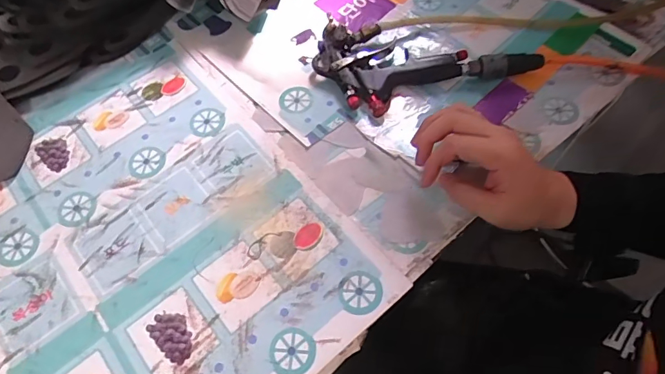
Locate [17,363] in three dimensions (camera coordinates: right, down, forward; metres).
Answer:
(-0.279, 0.156, 0.394)

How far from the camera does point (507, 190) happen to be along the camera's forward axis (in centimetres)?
38.2

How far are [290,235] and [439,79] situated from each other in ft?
0.843

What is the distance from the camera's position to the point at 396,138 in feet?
1.611

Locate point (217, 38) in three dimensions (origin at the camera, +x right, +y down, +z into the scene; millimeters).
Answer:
(-149, -192, 574)

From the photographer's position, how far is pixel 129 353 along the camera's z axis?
39.4 centimetres

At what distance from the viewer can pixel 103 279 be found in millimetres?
428

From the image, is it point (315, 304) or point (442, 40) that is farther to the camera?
point (442, 40)

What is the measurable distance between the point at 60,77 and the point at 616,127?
2.844 ft

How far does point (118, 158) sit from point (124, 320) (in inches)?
7.21

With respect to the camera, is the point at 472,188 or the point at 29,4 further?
the point at 29,4

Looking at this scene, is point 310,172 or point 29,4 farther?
point 29,4

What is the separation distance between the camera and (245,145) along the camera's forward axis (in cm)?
49.5

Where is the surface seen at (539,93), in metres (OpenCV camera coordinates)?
(0.239, -0.109, 0.514)

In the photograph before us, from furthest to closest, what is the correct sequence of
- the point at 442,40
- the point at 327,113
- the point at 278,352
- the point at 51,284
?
1. the point at 442,40
2. the point at 327,113
3. the point at 51,284
4. the point at 278,352

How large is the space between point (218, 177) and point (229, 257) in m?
0.093

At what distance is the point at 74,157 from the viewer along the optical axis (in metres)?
0.498

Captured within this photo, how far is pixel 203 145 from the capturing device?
0.495 m

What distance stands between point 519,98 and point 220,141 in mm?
345

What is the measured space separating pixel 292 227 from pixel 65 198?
0.248m

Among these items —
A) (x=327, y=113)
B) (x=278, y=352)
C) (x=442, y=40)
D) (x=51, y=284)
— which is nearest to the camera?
(x=278, y=352)

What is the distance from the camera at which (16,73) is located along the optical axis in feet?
1.711

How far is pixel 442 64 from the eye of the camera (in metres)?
0.523
